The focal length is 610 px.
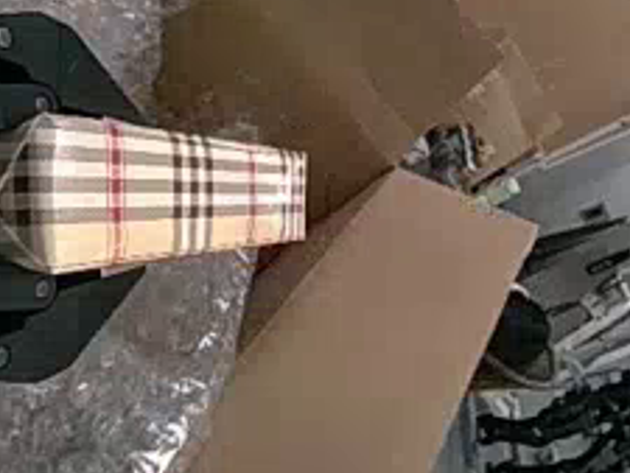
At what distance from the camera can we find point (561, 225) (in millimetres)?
5120

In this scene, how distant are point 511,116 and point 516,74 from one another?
137 mm

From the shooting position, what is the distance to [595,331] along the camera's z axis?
3.363 m

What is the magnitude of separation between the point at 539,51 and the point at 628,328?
183.4cm

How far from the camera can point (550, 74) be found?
3.231 meters

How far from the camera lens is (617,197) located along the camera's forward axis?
4.823m

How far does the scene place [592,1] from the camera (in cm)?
291.3

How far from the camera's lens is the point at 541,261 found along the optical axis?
4.786 m

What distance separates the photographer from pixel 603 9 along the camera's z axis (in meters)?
2.939

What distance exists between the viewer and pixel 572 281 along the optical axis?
188.06 inches

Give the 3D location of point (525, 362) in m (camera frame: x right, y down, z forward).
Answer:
(0.677, 0.406, 1.920)

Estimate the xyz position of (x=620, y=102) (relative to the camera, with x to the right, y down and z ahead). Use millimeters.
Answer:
(1783, -784, 3319)

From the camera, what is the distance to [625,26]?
2.993 m

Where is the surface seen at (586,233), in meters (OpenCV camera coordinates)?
(2.232, -0.020, 4.776)
